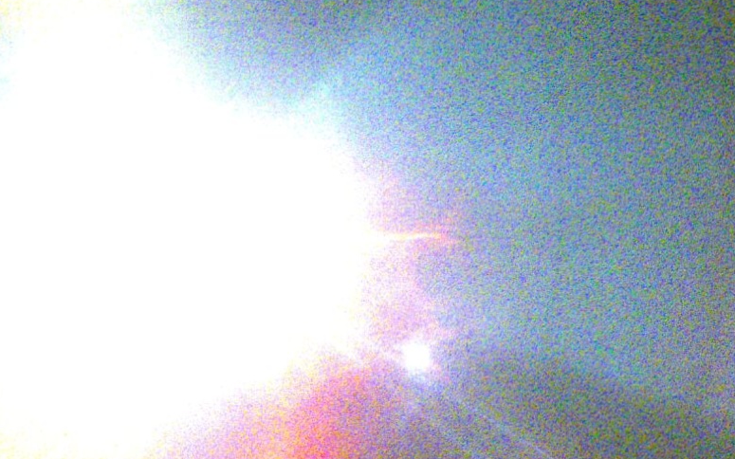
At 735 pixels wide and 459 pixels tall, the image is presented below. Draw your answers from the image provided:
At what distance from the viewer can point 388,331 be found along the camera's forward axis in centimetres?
2678

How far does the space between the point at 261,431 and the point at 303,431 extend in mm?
355

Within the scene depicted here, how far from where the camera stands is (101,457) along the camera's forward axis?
2665cm

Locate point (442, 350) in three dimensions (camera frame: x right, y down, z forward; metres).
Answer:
(0.61, 0.99, 26.84)

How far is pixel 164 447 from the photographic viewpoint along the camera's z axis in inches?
1050

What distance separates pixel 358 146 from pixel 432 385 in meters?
2.06

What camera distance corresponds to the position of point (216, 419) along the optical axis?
26678 millimetres

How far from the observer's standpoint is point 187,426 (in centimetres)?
2666

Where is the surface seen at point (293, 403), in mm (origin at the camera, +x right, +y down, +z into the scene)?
(-609, 1418, 26700)

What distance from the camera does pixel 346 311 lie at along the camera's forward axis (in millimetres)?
26784

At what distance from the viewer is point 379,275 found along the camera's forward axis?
2685 centimetres

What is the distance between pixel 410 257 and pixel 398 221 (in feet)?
1.06

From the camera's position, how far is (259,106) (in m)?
26.8

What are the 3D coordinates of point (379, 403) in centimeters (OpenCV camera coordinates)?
(10, 143, 2693)

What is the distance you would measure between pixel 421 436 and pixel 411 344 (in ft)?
2.55

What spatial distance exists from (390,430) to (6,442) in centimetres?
561

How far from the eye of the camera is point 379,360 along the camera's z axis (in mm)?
26769

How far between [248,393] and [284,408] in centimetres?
31
